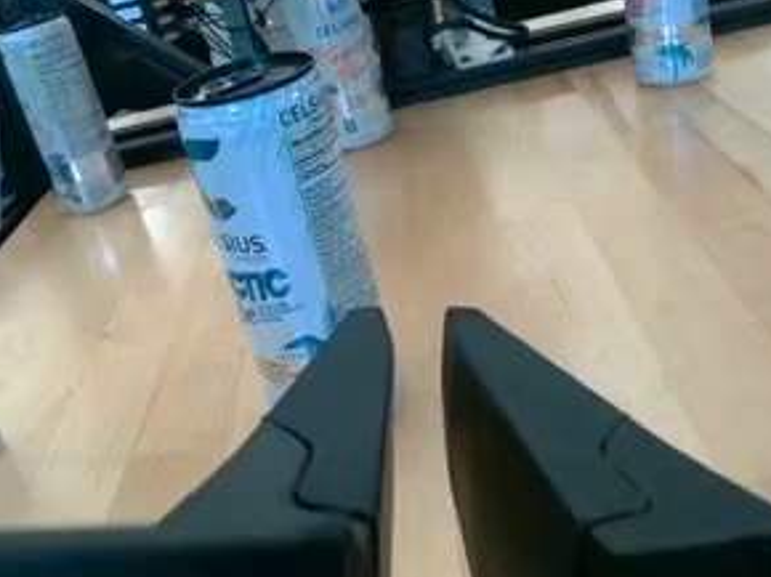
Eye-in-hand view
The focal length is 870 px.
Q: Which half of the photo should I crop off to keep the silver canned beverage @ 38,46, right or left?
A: right
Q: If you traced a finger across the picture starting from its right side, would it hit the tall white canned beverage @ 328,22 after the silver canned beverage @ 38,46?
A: no
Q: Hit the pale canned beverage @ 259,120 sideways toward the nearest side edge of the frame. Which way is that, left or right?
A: left
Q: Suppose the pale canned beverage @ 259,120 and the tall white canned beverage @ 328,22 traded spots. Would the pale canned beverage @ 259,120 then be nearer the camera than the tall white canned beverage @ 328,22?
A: no
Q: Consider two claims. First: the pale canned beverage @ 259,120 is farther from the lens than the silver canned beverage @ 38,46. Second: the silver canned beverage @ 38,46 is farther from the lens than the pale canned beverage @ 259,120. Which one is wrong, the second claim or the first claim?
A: the first claim
